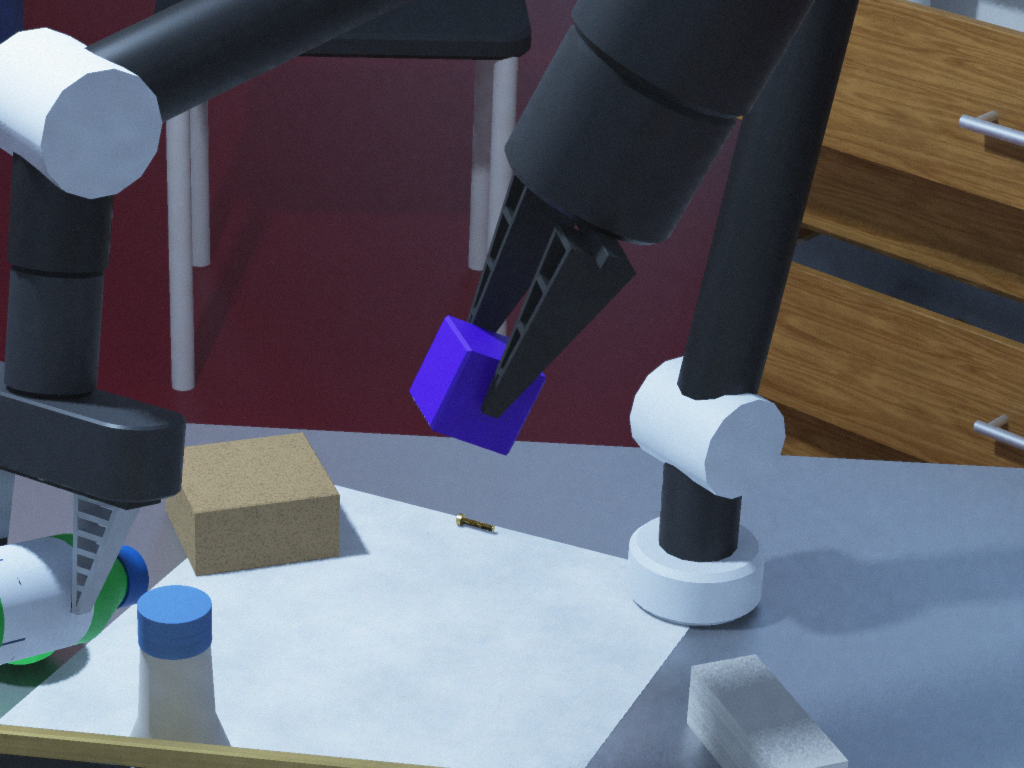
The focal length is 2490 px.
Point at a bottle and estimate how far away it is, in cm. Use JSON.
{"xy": [49, 596], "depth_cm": 115.8}
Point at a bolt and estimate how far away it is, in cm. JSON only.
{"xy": [464, 520], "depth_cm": 154.0}
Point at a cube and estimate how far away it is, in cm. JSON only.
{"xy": [466, 387], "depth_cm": 89.7}
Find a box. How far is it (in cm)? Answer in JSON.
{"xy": [255, 505], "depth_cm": 146.8}
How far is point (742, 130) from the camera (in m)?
1.370
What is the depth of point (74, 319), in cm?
114.1
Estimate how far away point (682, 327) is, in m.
3.270
